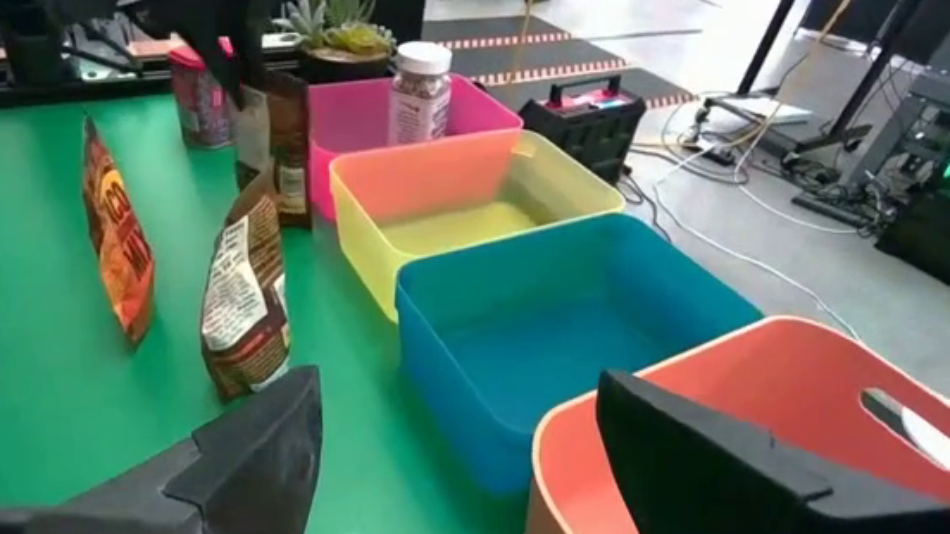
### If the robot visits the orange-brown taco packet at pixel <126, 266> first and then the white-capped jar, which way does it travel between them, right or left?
right

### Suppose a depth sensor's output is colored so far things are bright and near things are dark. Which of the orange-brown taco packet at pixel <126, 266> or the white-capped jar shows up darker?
the orange-brown taco packet

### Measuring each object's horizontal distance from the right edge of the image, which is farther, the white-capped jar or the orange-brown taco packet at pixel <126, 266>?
the orange-brown taco packet

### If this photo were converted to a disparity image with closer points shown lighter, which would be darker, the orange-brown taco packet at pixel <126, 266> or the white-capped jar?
the white-capped jar

